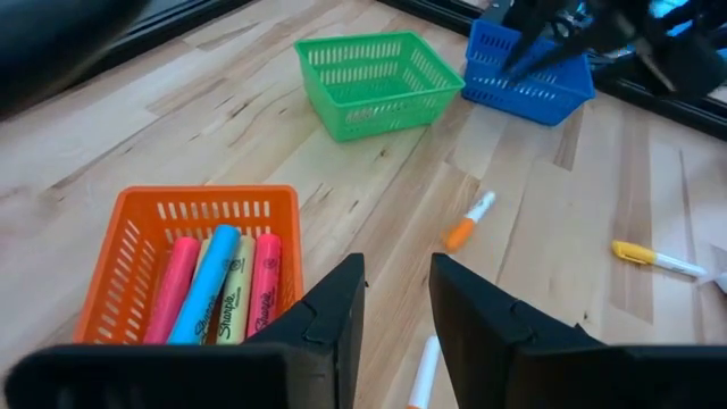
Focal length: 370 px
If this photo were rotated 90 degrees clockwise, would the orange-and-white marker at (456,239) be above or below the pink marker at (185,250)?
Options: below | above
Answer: below
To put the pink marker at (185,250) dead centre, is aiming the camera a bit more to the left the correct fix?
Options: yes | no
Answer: yes
